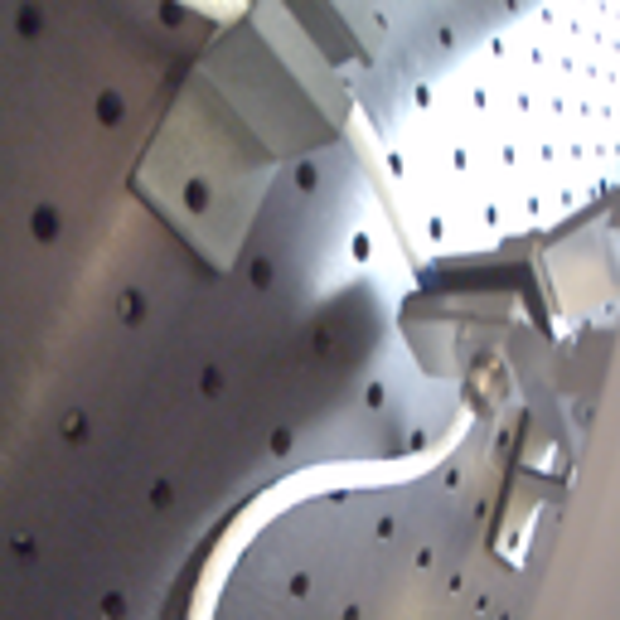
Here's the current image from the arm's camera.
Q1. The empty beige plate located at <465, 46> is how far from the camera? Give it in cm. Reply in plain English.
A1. I can't tell, because I don't see any empty beige plate.

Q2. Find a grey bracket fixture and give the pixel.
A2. <225, 133>

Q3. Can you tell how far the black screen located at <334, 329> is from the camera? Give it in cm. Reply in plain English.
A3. This photo doesn't show any black screen.

